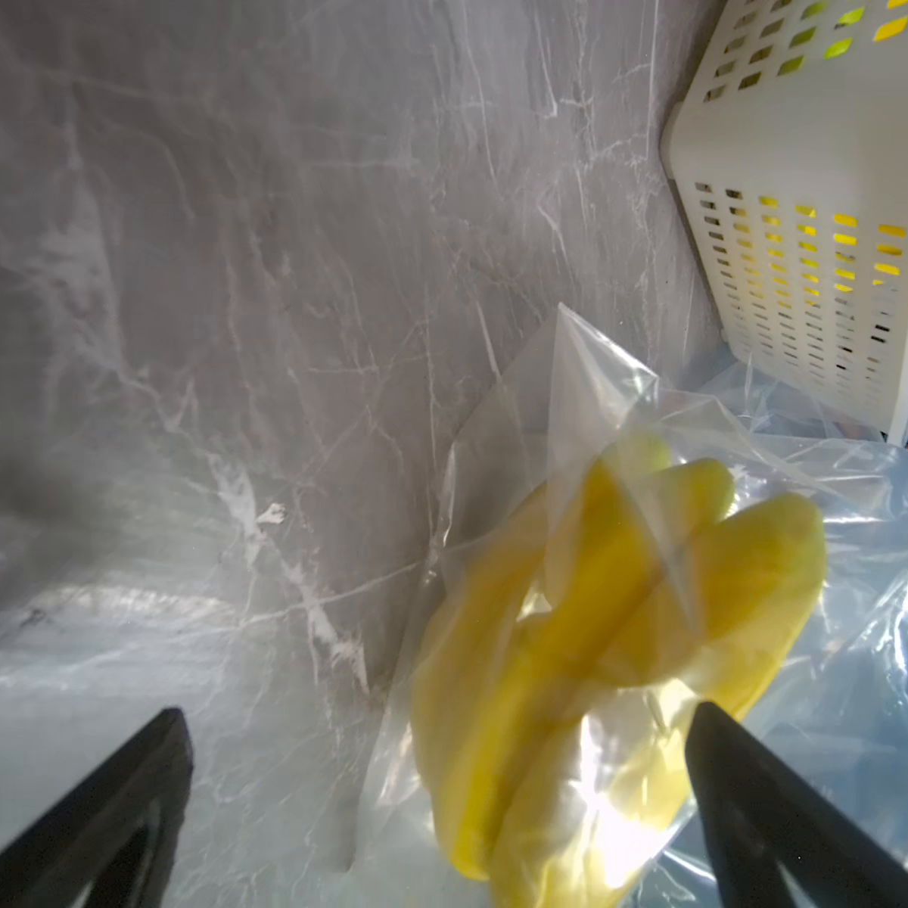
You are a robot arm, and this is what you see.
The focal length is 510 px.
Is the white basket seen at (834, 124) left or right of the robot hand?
Right

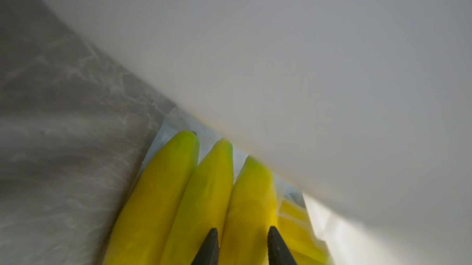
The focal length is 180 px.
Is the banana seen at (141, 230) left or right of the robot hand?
Left

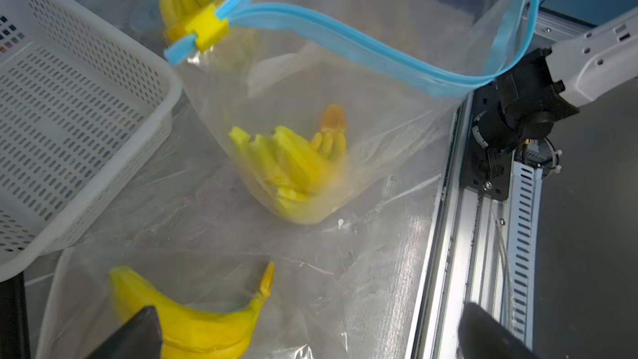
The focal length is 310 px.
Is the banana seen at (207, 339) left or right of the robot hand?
Left

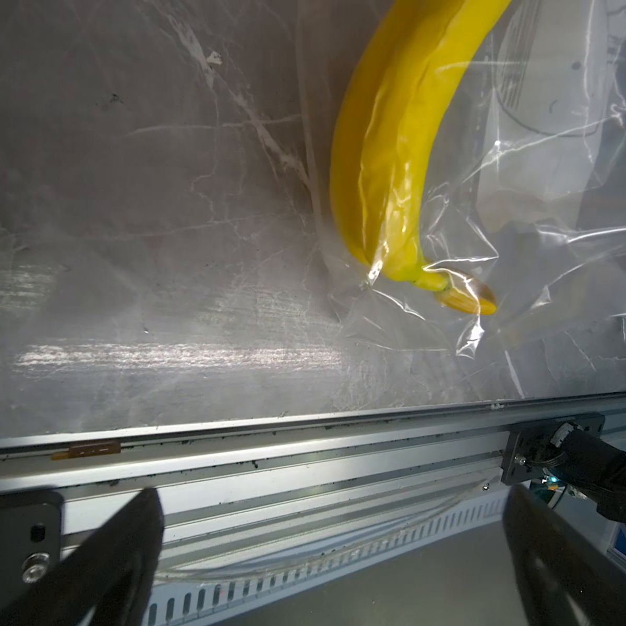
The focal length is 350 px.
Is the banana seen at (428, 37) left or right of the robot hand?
Right

